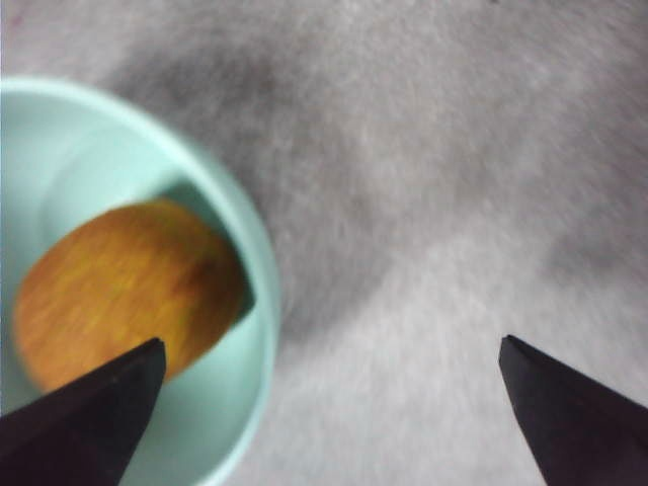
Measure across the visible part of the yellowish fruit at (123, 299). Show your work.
Physical span ≈ 5.1 cm
Opposite edges: (75, 230), (177, 375)
Span in the image = √((177 - 75)² + (375 - 230)²) = 177 px
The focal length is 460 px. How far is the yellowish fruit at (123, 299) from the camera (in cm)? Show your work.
Distance from the camera = focal length × physical span / span in the image = 460 × 5.1 / 177 = 13.3 cm
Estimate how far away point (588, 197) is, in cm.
14.4
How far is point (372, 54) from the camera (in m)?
0.146
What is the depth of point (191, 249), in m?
0.136
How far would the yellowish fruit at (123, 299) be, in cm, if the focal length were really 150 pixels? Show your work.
Distance from the camera = focal length × physical span / span in the image = 150 × 5.1 / 177 = 4.3 cm
